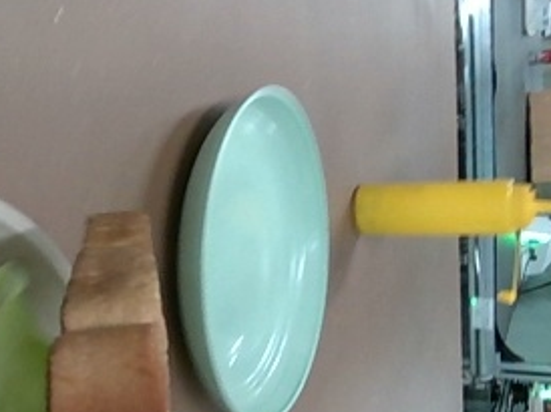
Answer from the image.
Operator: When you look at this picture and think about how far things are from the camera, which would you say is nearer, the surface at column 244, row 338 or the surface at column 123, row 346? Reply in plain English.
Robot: The surface at column 123, row 346 is closer to the camera.
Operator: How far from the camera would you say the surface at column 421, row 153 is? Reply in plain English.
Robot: Looks like 1081 mm.
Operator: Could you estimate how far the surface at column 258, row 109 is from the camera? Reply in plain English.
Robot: It's 475 mm away.
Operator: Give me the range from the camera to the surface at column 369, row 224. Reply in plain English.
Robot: Close to 758 mm.
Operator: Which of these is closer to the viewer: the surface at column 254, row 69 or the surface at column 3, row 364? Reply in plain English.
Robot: It's the surface at column 3, row 364.
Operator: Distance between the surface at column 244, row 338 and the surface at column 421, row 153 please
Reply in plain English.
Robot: Around 649 mm, point to point.
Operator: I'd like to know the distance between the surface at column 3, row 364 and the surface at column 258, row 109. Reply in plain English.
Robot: I get 281 mm.
